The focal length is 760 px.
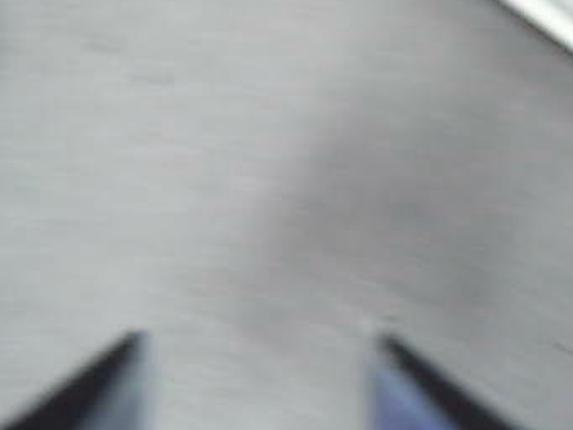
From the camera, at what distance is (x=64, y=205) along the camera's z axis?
1.040ft

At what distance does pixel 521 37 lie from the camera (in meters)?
0.396

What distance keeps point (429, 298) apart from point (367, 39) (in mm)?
129

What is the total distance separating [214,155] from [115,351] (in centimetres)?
23.0

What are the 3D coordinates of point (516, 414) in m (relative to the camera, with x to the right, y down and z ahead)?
(0.109, 0.095, 0.365)

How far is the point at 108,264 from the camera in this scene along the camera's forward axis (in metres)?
0.319

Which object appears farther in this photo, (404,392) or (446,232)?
(446,232)

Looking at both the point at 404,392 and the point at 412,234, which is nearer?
the point at 404,392

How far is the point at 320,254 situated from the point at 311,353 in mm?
45

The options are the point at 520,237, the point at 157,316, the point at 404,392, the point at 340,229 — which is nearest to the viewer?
the point at 404,392

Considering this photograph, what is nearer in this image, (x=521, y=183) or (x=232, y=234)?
(x=232, y=234)

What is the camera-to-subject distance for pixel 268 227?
1.123ft

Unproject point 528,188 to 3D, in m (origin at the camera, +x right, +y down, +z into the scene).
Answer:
(0.122, -0.013, 0.385)

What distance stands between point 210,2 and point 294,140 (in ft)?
0.246

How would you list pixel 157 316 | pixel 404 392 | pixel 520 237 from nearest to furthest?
pixel 404 392 → pixel 157 316 → pixel 520 237

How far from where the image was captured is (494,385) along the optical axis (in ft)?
1.195

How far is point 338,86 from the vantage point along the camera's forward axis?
1.189ft

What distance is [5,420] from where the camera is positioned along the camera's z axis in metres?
0.299

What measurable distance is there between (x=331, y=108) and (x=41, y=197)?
0.457 feet

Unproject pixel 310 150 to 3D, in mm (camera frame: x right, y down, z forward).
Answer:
(11, -30, 354)

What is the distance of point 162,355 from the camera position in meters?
0.321

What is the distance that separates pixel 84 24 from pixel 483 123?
19.8cm

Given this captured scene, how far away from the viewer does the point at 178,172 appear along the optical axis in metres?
0.334
